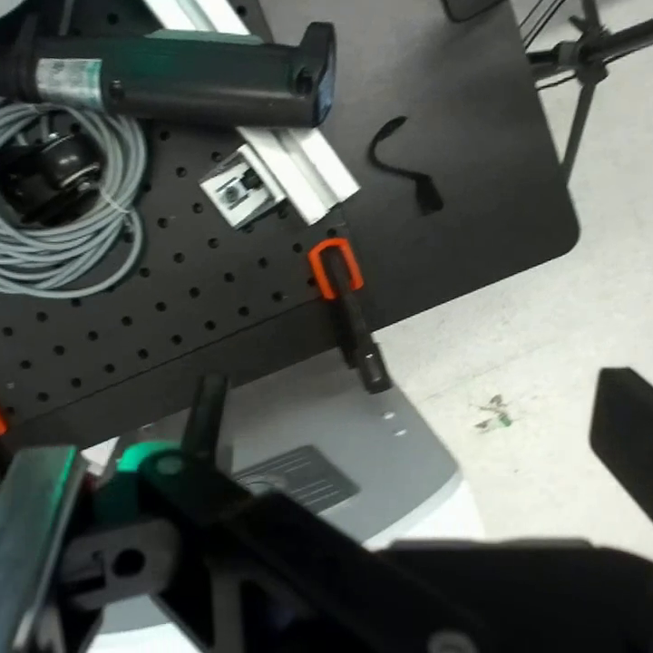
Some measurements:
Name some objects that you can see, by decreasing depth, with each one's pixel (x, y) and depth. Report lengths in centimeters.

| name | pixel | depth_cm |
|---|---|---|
| short black cable | [429, 199] | 45.7 |
| orange black clamp | [337, 273] | 43.8 |
| metal bracket | [242, 189] | 43.0 |
| metal bracket | [312, 177] | 41.1 |

